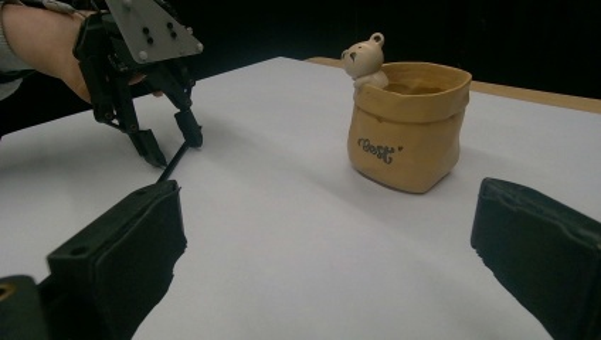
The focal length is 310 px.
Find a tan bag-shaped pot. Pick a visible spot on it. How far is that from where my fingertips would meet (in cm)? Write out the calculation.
Where the fingertips would meet: at (324, 187), depth: about 11.2 cm
Tan bag-shaped pot: at (407, 128), depth: about 20.2 cm
Forward = object depth - fingertip depth = 20.2 - 11.2 = 9.0 cm
Right of the fingertips: about 6.2 cm
Down from the fingertips: about -3.4 cm
Distance = sqrt(forward^2 + right^2 + down^2) = sqrt(9.0^2 + 6.2^2 + (-3.4)^2) = 11.4 cm
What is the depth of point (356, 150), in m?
0.245
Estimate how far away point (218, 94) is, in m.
0.496
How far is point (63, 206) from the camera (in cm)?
26.8
